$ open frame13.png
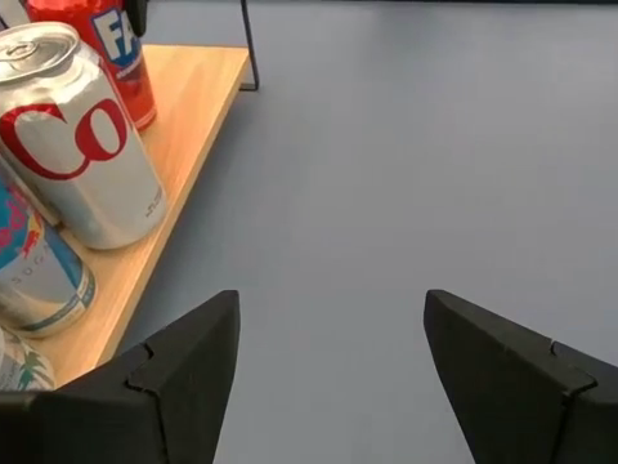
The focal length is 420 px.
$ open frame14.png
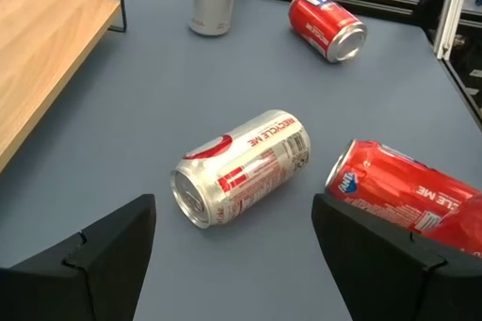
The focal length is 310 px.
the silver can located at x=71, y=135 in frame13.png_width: 2.5 inches
